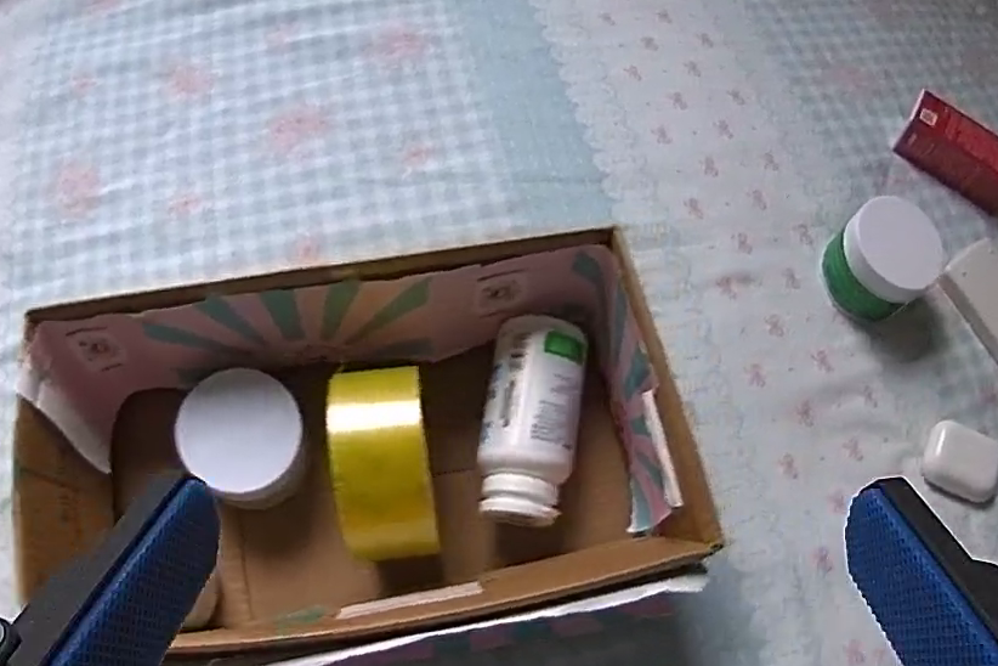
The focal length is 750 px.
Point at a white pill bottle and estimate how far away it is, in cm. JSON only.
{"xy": [531, 412], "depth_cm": 38.0}
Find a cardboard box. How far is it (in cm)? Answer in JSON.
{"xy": [664, 418], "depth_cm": 34.0}
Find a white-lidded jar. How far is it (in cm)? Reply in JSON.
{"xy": [239, 436], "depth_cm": 36.5}
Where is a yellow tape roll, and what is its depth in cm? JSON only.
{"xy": [379, 479], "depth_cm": 31.9}
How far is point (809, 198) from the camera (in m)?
0.52
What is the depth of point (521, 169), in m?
0.51
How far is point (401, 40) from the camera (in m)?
0.56
